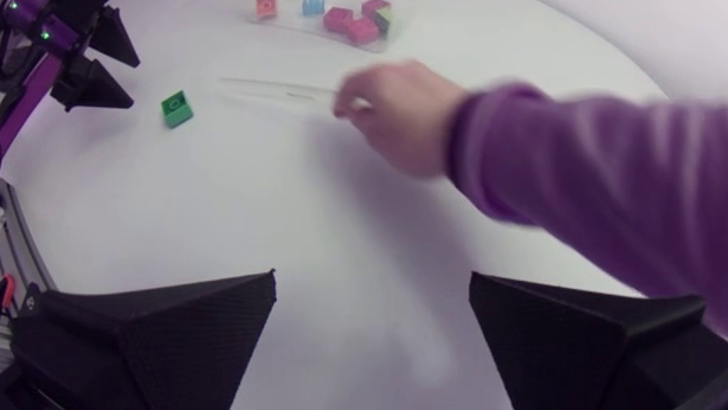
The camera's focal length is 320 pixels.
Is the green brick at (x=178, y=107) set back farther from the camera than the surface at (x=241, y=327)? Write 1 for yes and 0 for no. 1
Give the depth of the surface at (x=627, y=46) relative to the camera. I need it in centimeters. From the viewpoint of this photo, the surface at (x=627, y=46) is 44.9 centimeters away.
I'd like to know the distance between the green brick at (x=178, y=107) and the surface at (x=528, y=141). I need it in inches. The direct distance between the green brick at (x=178, y=107) and the surface at (x=528, y=141) works out to 13.9 inches.
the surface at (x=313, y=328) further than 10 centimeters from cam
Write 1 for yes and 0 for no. 1
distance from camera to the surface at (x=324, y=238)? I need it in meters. The depth of the surface at (x=324, y=238) is 0.267 meters.
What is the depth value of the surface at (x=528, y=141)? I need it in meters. From where the picture was taken, the surface at (x=528, y=141) is about 0.142 meters away.
